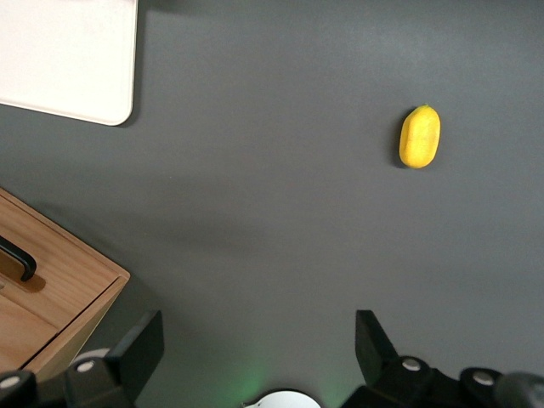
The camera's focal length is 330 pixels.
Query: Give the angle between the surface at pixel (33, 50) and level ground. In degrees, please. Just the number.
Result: 1
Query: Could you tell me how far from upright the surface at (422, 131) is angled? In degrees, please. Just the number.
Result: 82
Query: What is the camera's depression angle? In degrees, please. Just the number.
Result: 73
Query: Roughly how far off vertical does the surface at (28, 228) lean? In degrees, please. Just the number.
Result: 0
